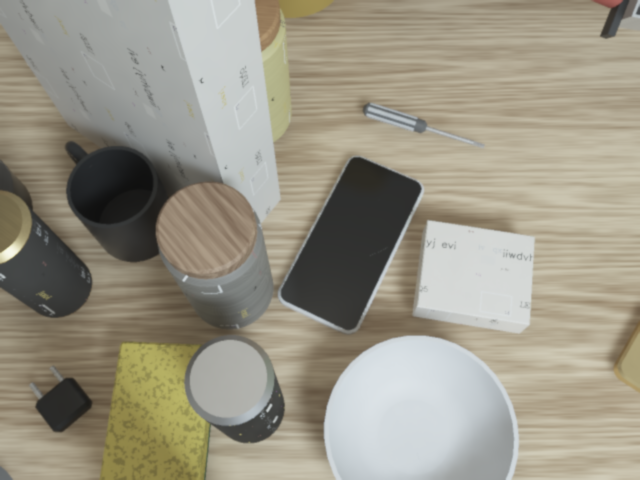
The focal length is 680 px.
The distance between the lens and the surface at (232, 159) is 0.45 meters.
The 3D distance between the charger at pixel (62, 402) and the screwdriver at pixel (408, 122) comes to 0.36 meters.
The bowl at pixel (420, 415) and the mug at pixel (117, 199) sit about 0.31 meters from each other.
